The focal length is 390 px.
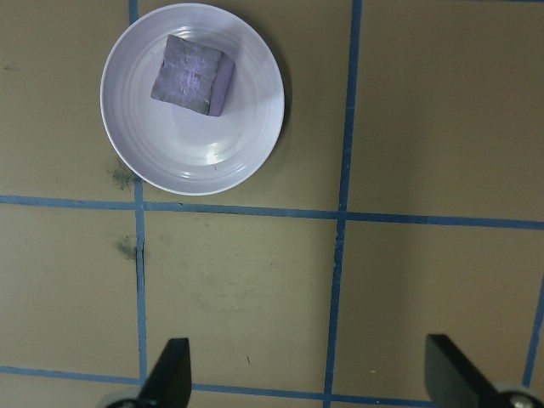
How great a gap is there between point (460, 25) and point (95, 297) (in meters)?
0.530

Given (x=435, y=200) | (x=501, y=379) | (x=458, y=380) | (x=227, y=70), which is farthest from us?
(x=501, y=379)

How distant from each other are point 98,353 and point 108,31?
40.0 cm

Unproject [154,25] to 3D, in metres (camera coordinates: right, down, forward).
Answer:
(-0.129, -0.186, 0.413)

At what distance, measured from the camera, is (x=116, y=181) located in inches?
18.46

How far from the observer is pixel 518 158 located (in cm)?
43.1

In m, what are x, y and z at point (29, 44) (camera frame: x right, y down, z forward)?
(-0.282, -0.179, 0.445)

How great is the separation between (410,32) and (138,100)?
0.304 m

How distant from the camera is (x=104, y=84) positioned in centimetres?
42.1

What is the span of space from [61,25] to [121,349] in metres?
0.401

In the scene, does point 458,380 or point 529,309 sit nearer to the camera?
point 458,380

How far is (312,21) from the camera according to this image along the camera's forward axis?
0.418 meters

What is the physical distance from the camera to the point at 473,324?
1.547 ft

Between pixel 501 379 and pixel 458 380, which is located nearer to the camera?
pixel 458 380

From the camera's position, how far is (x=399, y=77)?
423 mm

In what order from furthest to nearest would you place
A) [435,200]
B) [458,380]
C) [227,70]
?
[435,200], [227,70], [458,380]

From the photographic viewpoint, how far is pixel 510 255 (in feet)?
1.483

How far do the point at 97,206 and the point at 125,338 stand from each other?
177 millimetres

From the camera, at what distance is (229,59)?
0.400 meters

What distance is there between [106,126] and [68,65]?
0.093 m

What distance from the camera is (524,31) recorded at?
405 millimetres

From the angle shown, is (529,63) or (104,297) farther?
(104,297)

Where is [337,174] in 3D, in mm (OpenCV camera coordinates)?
(69, -31, 448)
